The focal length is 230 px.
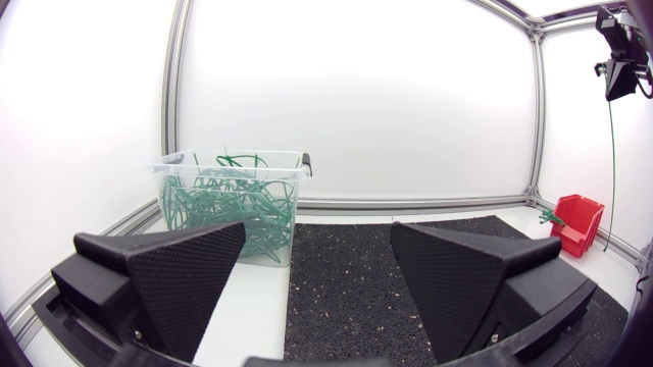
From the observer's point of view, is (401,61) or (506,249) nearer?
(506,249)

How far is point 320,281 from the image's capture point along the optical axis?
1.038 ft

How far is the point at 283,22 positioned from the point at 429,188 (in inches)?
25.64

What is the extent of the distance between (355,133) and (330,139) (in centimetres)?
7.2

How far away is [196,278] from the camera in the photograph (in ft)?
0.20

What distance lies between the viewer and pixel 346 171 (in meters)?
0.64

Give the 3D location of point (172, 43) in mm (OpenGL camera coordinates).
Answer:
(-396, 339, -481)

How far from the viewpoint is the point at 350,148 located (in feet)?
2.05

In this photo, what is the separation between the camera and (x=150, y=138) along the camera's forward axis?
0.48 meters

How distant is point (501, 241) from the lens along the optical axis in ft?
0.16

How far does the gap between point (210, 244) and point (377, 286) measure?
30.4 cm

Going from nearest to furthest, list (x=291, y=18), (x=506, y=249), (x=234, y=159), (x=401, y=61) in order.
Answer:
(x=506, y=249) < (x=234, y=159) < (x=291, y=18) < (x=401, y=61)

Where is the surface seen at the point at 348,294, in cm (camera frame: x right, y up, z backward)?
(4.5, -18.1, -29.0)

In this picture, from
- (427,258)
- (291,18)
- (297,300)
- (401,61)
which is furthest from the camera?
(401,61)

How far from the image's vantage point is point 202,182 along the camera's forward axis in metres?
0.32

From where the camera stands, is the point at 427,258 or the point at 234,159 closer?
the point at 427,258

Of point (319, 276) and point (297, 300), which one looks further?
point (319, 276)

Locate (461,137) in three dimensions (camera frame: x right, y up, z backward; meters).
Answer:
(0.465, 0.094, -0.636)

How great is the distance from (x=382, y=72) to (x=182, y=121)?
0.59 m

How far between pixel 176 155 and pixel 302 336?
16.27 inches

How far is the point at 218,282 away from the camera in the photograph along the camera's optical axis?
7.7 centimetres

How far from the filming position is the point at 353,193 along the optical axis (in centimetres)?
65.1

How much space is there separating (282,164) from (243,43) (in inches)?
14.40
